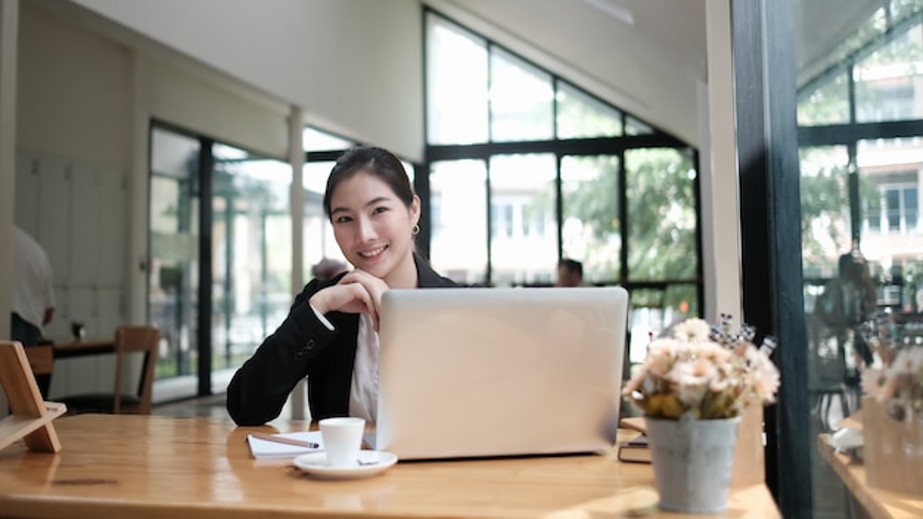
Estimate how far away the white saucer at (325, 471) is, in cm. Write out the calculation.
Opposite edges: (292, 464), (397, 461)
Physical size ≈ 16.4 cm
Size in pixels = √((397 - 292)² + (464 - 461)²) = 105 px
Focal length ≈ 850 px
Depth = focal length × physical size / size in pixels = 850 × 16.4 / 105 = 132.8 cm
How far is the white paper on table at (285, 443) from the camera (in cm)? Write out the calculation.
Opposite edges: (248, 446), (322, 443)
Physical size ≈ 13.5 cm
Size in pixels = √((322 - 248)² + (446 - 443)²) = 74 px
Depth = focal length × physical size / size in pixels = 850 × 13.5 / 74 = 155.1 cm
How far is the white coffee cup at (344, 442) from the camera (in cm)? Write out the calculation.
Opposite edges: (341, 417), (341, 467)
Physical size ≈ 8.0 cm
Size in pixels = 467 - 417 = 50 px
Depth = focal length × physical size / size in pixels = 850 × 8.0 / 50 = 136.0 cm
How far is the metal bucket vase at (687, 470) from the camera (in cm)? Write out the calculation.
Opposite edges: (688, 415), (688, 512)
Physical size ≈ 12.9 cm
Size in pixels = 512 - 415 = 97 px
Depth = focal length × physical size / size in pixels = 850 × 12.9 / 97 = 113.0 cm
